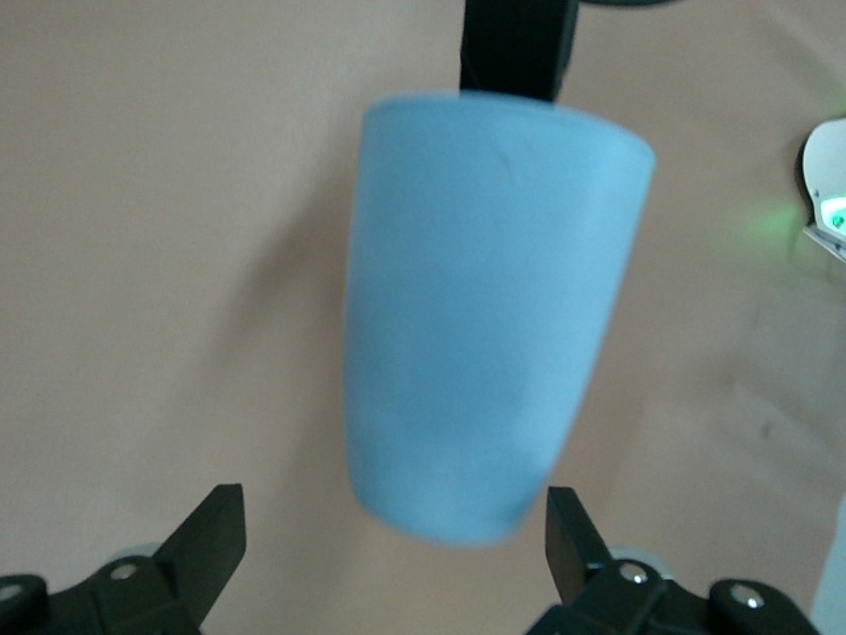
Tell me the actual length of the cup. ~7.2 inches
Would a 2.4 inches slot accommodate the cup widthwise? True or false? false
